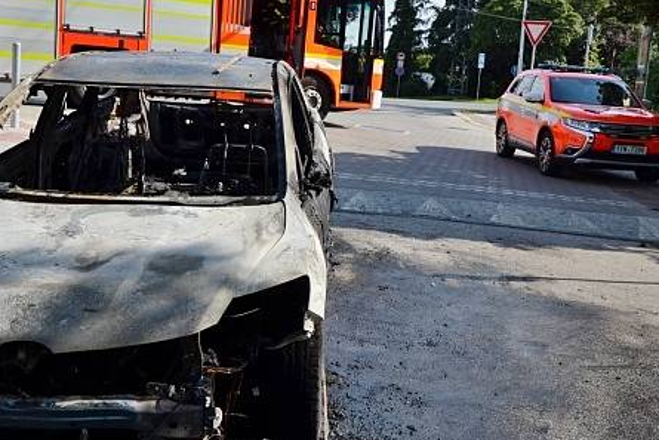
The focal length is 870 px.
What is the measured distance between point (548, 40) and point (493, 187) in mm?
48979

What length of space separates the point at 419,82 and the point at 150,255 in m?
66.1

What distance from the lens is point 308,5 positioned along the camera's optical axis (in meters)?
19.2

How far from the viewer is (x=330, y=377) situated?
4835mm

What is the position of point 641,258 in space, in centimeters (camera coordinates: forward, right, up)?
(914, 327, -40)

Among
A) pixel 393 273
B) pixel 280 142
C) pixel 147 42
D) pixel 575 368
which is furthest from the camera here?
pixel 147 42

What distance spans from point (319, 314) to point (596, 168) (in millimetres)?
12046

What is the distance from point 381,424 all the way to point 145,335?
5.20ft

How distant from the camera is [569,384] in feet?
16.7

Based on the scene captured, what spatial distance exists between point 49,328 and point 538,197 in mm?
10207

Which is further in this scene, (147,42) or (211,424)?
(147,42)

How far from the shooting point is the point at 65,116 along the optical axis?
542 centimetres

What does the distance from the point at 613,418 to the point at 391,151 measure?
1209cm

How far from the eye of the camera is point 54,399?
118 inches

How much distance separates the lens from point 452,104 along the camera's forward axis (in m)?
44.9

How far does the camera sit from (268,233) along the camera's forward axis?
372 cm

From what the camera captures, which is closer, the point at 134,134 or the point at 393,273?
the point at 134,134

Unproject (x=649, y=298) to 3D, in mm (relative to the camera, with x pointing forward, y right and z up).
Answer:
(7396, 2706, -662)

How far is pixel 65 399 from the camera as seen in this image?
9.84 ft

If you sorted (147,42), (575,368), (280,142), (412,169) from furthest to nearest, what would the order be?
(147,42)
(412,169)
(575,368)
(280,142)

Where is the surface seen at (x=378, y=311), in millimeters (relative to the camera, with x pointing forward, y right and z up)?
(6276, 351, -658)

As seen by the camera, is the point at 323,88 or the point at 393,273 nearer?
the point at 393,273

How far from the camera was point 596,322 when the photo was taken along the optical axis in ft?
21.3
